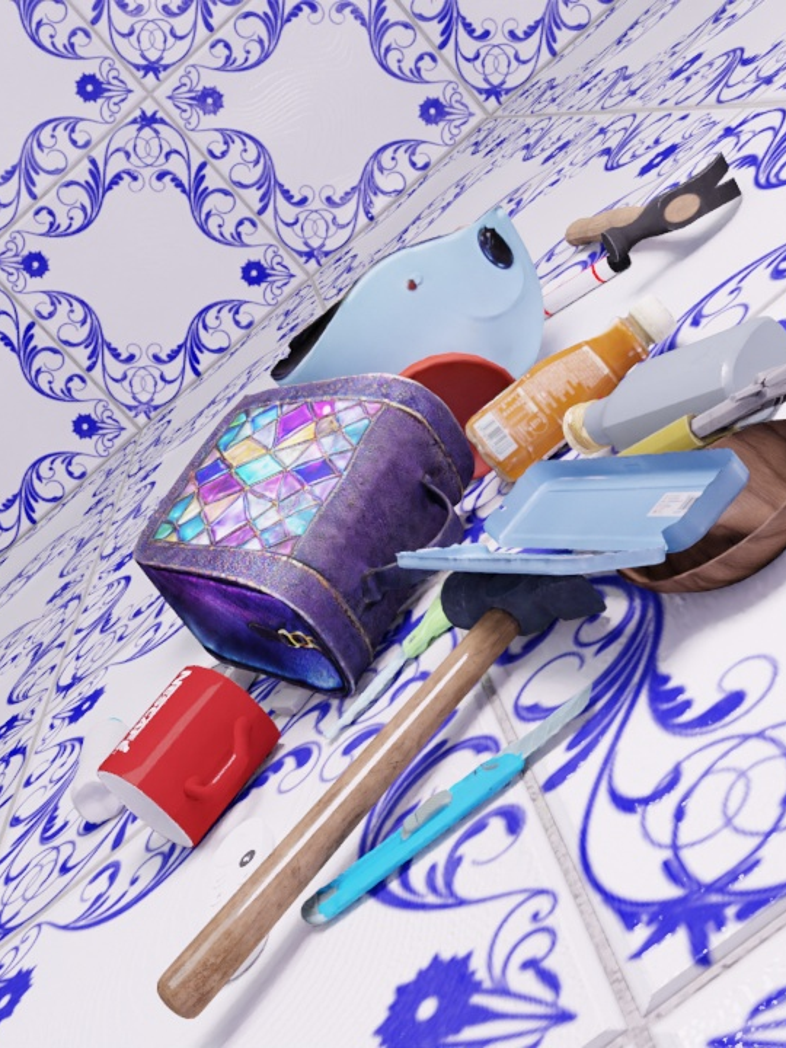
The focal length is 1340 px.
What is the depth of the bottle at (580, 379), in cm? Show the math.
Edge pixels: (477, 470), (672, 316)
Real span parallel to the image plane ≈ 18.1 cm
Span in the image = sqrt((672 - 477)^2 + (470 - 316)^2) = 248 px
Distance from the camera = focal length * real span / span in the image = 1340 * 18.1 / 248 = 97.8 cm
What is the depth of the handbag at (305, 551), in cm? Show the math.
Edge pixels: (409, 378), (214, 657)
Real span parallel to the image plane ≈ 24.3 cm
Span in the image = sqrt((409 - 214)^2 + (657 - 378)^2) = 340 px
Distance from the camera = focal length * real span / span in the image = 1340 * 24.3 / 340 = 95.8 cm
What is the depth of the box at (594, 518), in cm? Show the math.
Edge pixels: (398, 553), (707, 531)
Real span parallel to the image plane ≈ 17.0 cm
Span in the image = sqrt((707 - 398)^2 + (553 - 531)^2) = 310 px
Distance from the camera = focal length * real span / span in the image = 1340 * 17.0 / 310 = 73.5 cm
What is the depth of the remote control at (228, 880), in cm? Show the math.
Edge pixels: (242, 821), (232, 981)
Real span parallel to the image plane ≈ 9.3 cm
Span in the image = sqrt((242 - 232)^2 + (981 - 821)^2) = 160 px
Distance from the camera = focal length * real span / span in the image = 1340 * 9.3 / 160 = 77.9 cm
